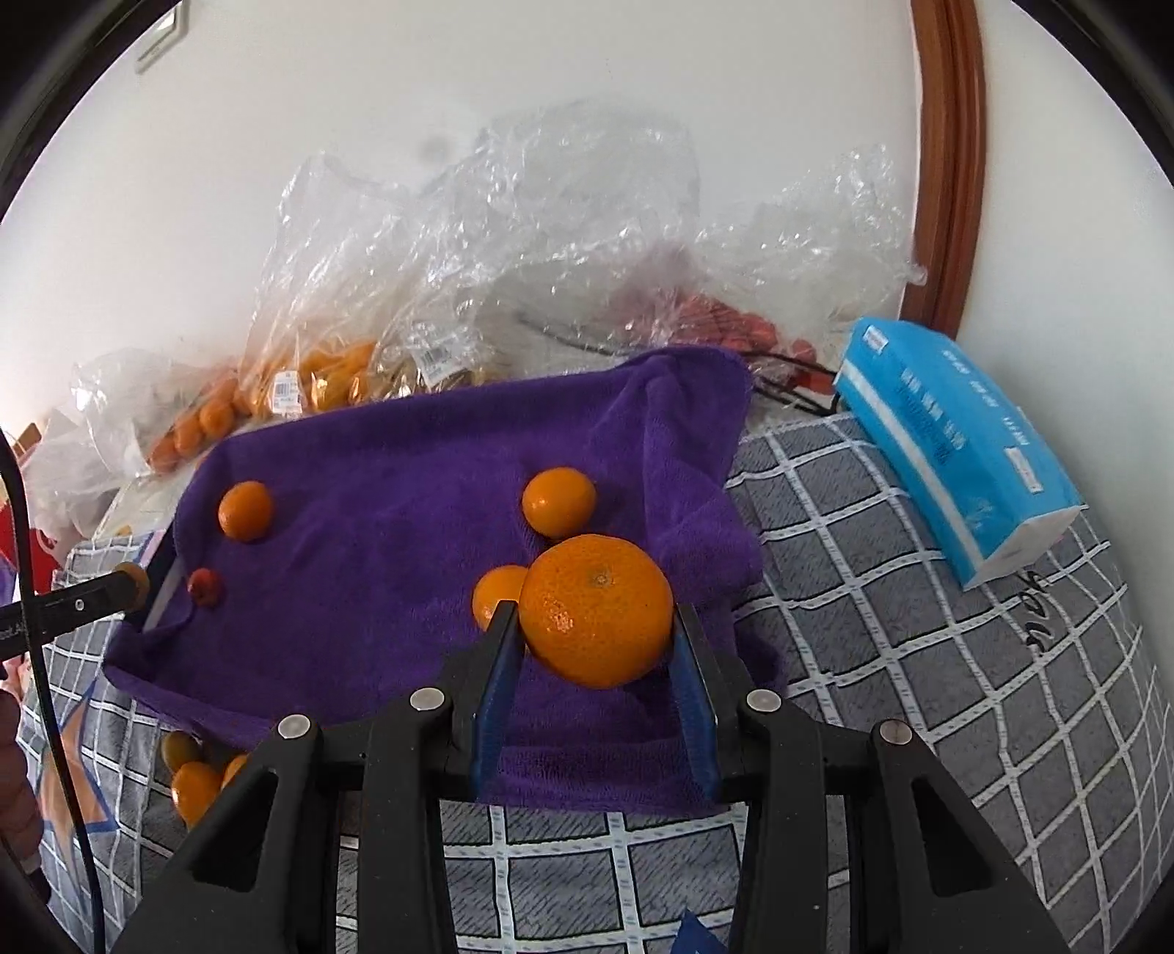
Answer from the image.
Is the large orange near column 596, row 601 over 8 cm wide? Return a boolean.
false
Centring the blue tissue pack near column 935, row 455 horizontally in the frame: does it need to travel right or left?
left
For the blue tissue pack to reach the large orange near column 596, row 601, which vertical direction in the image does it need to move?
down
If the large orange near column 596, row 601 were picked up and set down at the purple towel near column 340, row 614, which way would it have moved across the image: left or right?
left
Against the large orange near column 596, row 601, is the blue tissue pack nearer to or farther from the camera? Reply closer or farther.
farther
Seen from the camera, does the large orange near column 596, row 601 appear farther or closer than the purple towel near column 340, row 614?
closer
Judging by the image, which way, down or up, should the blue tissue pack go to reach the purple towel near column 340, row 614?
down
